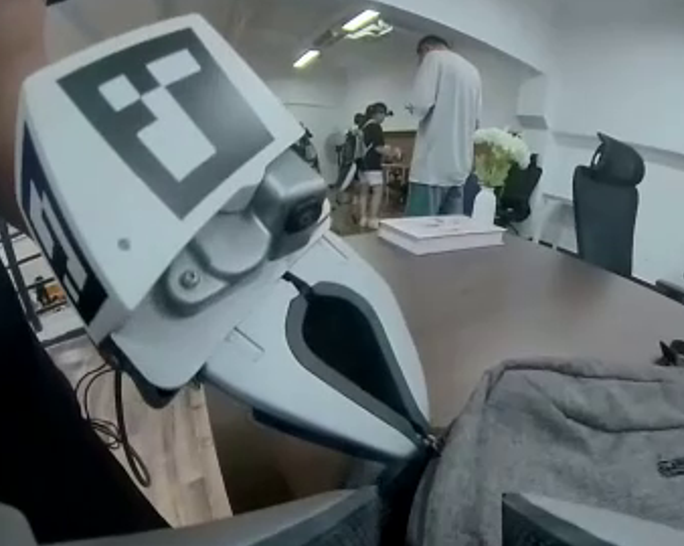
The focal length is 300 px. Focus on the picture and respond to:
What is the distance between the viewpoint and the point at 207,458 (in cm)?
109.3

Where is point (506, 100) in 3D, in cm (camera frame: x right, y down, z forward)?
(189.9, -231.7, 340.4)

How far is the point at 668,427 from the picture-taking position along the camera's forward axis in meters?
0.112

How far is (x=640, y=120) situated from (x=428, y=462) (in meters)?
3.717

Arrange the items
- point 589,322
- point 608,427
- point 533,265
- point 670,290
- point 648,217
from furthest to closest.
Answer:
1. point 648,217
2. point 670,290
3. point 533,265
4. point 589,322
5. point 608,427

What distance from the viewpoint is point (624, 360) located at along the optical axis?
241 mm

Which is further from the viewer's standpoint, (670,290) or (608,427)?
(670,290)

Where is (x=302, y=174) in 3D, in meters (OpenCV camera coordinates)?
(-0.015, -0.036, 0.120)

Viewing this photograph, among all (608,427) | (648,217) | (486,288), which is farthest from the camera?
(648,217)

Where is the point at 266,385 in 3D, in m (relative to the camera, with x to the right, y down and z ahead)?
(-0.028, 0.038, 0.107)

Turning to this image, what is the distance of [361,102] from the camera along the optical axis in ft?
19.523

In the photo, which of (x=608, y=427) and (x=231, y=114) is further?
(x=608, y=427)

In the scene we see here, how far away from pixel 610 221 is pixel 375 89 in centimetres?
567.5

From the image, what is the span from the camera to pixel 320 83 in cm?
624.1

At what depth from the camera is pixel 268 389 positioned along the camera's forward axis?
0.106 meters

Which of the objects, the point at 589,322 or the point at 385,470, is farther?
the point at 589,322

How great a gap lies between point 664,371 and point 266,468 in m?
0.321

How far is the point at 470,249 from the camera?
634mm

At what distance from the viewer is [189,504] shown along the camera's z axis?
36.20 inches

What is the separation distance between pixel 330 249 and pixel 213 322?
0.066 meters

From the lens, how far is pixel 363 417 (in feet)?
0.382

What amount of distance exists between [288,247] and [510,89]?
14.519 ft

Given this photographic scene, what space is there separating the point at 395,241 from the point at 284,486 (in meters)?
0.561
